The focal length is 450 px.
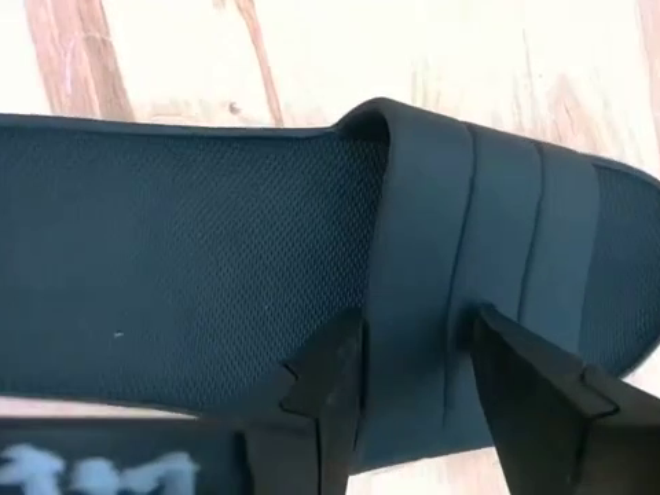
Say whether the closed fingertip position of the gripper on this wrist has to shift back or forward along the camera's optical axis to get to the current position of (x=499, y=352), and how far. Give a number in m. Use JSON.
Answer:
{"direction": "back", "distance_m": 0.025}

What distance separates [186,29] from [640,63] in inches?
6.61

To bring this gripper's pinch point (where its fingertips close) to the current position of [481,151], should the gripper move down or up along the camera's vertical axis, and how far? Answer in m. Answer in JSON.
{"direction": "up", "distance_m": 0.043}

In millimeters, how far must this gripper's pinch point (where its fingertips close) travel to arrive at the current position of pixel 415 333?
3

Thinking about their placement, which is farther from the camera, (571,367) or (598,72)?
(598,72)

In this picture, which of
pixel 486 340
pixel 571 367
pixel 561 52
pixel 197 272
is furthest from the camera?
pixel 561 52

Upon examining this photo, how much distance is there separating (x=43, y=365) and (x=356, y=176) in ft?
0.352

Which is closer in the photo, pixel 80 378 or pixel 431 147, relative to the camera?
pixel 431 147

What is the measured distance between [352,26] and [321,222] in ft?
0.236

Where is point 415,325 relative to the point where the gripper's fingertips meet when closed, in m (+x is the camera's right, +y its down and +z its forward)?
(0.000, 0.000, 0.001)

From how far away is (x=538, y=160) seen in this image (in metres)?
0.114

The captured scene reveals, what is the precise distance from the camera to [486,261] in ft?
0.362

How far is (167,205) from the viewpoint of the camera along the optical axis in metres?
0.135

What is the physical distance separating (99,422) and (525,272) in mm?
105

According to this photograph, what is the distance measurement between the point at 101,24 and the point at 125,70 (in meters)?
0.016

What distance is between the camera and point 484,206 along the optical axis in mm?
109

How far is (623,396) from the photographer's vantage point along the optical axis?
0.059 m

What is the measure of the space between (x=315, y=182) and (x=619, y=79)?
12.7 centimetres

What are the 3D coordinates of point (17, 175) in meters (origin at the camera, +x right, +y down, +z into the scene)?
(-0.087, -0.020, 0.132)

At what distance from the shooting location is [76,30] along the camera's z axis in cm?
15.0

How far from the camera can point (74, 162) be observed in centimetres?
13.3

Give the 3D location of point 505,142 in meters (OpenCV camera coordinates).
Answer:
(0.047, -0.028, 0.114)

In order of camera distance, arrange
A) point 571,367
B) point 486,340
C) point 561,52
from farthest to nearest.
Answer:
point 561,52
point 486,340
point 571,367

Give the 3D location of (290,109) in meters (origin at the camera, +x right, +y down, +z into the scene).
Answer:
(-0.013, -0.048, 0.155)

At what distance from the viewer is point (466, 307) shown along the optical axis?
11.1 centimetres

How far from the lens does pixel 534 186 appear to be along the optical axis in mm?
112
